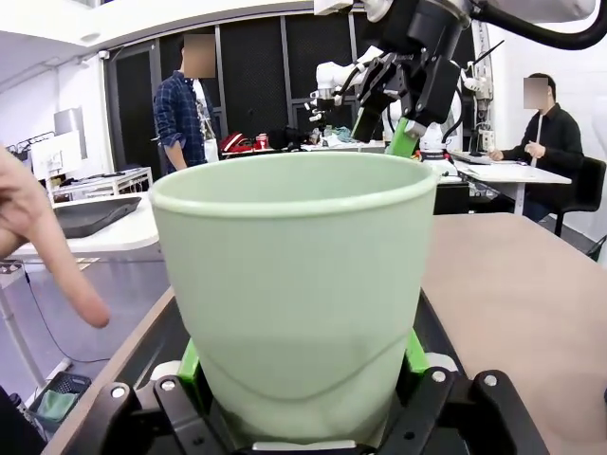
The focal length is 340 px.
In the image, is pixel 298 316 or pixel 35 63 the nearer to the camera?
pixel 298 316

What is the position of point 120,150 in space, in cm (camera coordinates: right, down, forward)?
(-277.8, -128.9, 462.4)

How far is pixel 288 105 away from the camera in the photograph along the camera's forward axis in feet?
14.074

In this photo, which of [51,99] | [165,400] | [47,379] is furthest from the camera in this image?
[51,99]

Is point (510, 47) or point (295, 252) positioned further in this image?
point (510, 47)

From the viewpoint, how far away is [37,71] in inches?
158.13

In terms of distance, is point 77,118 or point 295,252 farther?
point 77,118

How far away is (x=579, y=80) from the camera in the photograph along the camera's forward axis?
223.0 centimetres

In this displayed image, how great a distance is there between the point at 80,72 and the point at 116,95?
86.5cm

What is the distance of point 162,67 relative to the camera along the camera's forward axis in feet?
13.921

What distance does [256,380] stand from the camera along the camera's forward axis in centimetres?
8.4

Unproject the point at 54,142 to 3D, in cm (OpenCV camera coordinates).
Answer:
(-291.1, -107.9, 317.2)

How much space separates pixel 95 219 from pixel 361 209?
34.70 inches

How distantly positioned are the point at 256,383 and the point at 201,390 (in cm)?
3.3

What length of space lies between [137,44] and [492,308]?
547.0 cm

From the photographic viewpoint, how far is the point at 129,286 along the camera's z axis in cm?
244.7

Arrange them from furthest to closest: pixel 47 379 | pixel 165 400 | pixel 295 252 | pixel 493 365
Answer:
pixel 47 379, pixel 493 365, pixel 165 400, pixel 295 252

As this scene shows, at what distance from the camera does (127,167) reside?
467.5 cm

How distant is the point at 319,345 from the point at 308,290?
16 millimetres

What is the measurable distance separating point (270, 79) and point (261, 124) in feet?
2.062

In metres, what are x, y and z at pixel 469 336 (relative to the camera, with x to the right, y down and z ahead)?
(0.149, 0.091, 0.275)

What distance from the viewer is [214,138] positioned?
204.1 centimetres

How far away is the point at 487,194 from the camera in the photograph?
2.103 meters
